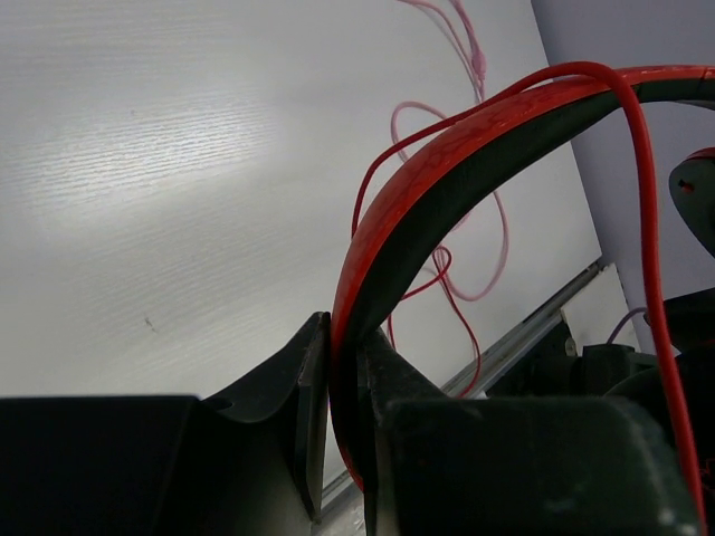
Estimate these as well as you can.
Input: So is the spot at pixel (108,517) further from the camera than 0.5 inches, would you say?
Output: yep
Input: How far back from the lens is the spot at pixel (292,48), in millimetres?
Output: 398 millimetres
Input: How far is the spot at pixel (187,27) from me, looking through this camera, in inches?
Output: 13.5 inches
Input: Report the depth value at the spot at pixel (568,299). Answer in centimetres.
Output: 64.5 centimetres
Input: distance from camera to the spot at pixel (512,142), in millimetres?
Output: 104 millimetres
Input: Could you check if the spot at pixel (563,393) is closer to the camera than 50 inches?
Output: yep
